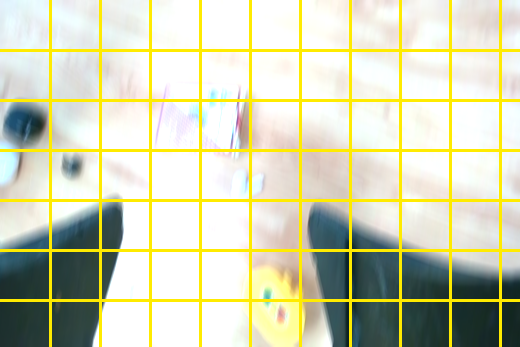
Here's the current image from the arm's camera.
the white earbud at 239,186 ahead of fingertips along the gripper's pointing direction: 4.4 inches.
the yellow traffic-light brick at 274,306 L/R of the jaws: Right.
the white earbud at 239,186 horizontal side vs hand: Right.
